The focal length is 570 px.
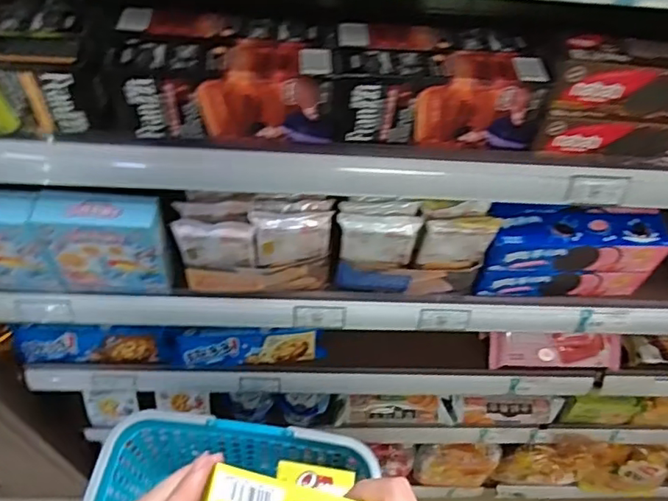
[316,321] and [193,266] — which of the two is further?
[316,321]

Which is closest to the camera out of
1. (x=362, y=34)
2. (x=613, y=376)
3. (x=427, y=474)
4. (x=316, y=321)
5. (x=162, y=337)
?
(x=362, y=34)

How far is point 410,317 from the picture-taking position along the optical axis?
709mm

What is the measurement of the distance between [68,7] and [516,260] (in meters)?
0.531

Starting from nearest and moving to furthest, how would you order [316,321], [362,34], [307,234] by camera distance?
[362,34] → [307,234] → [316,321]

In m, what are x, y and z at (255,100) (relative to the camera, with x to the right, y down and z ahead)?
(-0.071, -0.136, 0.515)

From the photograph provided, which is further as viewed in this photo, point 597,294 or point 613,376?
point 613,376

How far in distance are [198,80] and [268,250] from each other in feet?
0.658

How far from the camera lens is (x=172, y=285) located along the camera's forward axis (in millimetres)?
664

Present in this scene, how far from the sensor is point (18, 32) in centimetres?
50.1

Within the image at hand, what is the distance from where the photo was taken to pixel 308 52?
513 millimetres

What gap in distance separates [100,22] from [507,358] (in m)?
0.716

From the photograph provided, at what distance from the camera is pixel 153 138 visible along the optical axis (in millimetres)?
544

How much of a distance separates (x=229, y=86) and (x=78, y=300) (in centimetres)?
34.4

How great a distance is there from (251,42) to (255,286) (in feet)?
0.899

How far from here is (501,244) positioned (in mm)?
638

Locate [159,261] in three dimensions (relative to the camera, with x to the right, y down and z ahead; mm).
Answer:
(-192, 12, 622)

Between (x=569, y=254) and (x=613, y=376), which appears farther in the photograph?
(x=613, y=376)

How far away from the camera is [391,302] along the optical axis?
2.326 ft

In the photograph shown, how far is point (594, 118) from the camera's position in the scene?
0.546 meters

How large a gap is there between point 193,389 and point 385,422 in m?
0.360

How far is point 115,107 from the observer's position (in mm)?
532

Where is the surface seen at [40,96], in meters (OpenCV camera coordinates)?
(-0.260, -0.136, 0.502)
